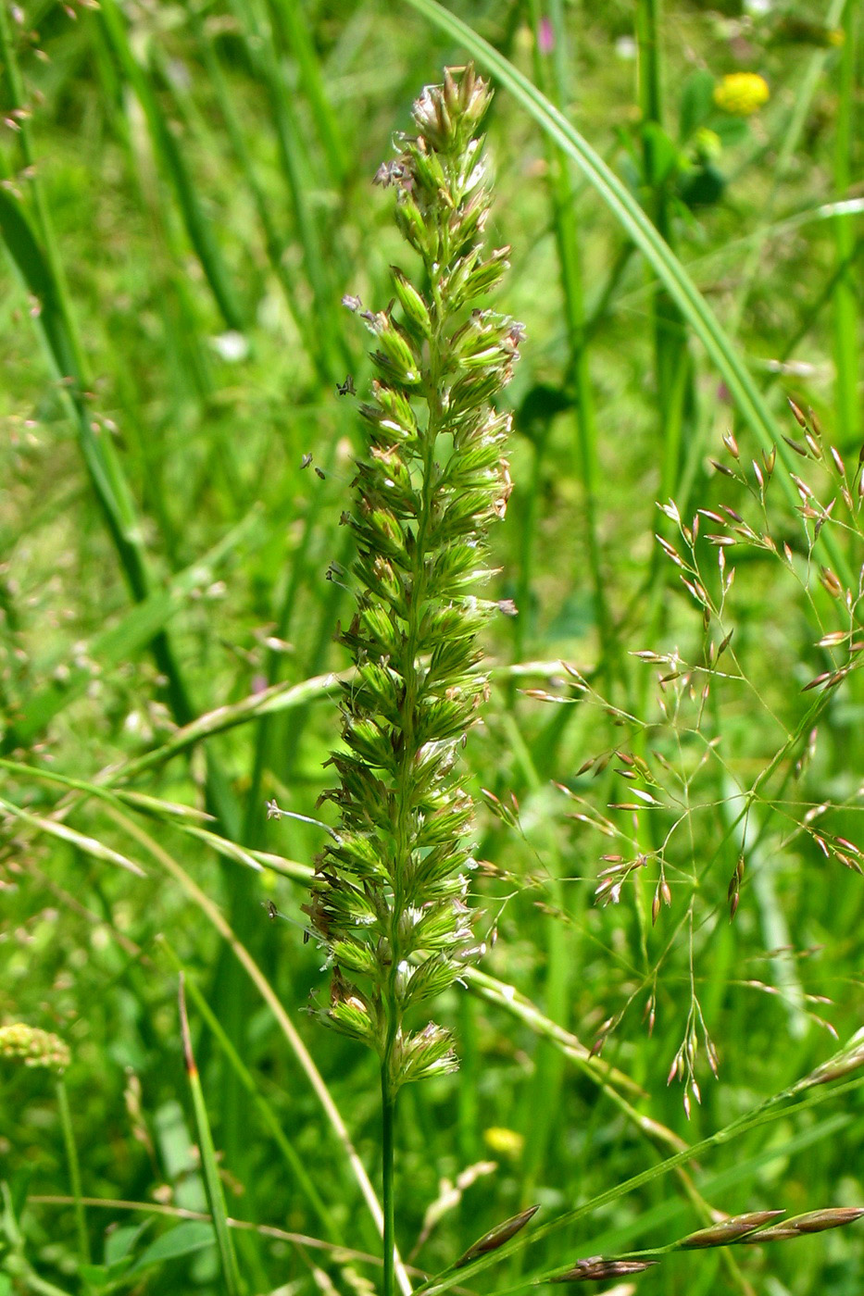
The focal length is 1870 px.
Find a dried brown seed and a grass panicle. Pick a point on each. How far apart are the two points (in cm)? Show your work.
Dried brown seed: at (728, 1230), depth ≈ 11.5 cm
Grass panicle: at (417, 603), depth ≈ 12.2 cm
Gap across the image ≈ 4.3 cm
Depth gap = 12.2 - 11.5 = 0.7 cm
Straight-line distance = sqrt(gap across the image^2 + depth gap^2) = sqrt(4.3^2 + 0.7^2) = 4.4 cm
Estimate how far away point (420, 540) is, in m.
0.12
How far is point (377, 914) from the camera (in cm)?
12.5
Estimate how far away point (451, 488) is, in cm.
12.4
